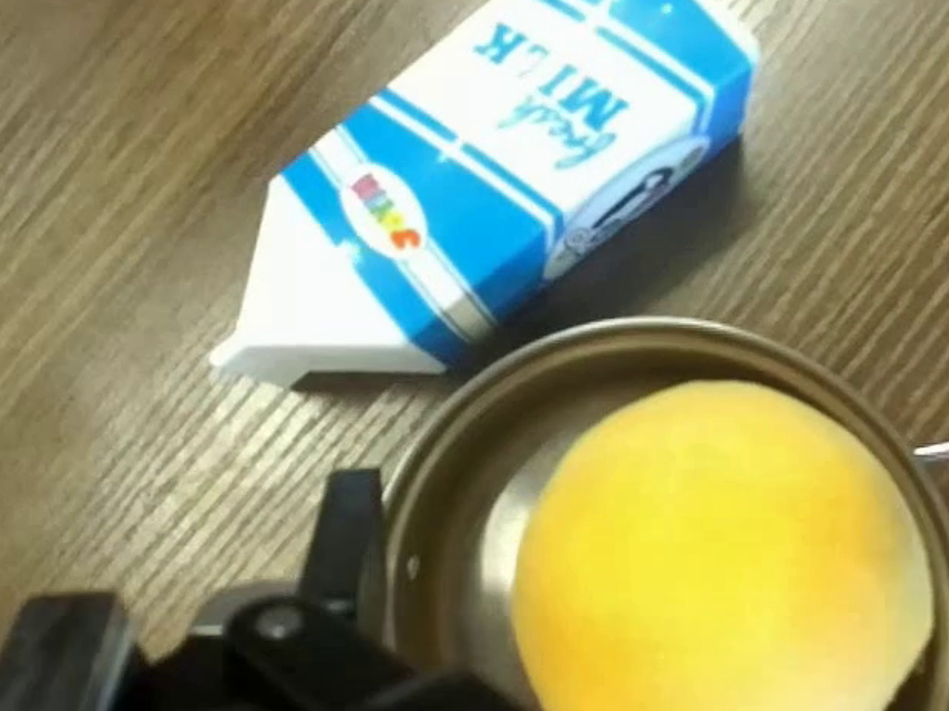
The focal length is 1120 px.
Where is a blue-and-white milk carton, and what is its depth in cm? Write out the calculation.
Pixel: (492, 153)
Edges: (388, 85), (550, 281)
Apparent size = √((550 - 388)² + (281 - 85)²) = 254 px
Physical size ≈ 4.4 cm
Distance = focal length · physical size / apparent size = 1120 · 4.4 / 254 = 19.4 cm
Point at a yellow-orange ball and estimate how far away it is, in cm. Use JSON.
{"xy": [722, 567], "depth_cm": 15.2}
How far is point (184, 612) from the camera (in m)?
0.231
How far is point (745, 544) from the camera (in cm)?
15.2
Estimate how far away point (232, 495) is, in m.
0.232
